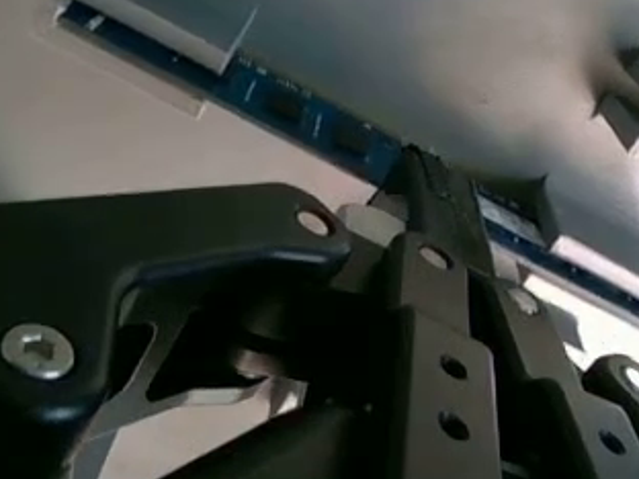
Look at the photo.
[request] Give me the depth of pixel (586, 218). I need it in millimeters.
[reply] 180mm.
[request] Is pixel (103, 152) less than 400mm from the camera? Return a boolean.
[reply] True
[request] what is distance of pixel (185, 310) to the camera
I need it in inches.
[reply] 4.1in.
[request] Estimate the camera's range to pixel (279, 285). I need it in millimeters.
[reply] 112mm.
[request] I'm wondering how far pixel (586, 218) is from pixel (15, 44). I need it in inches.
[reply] 5.2in.
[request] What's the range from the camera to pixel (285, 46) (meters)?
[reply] 0.175m.
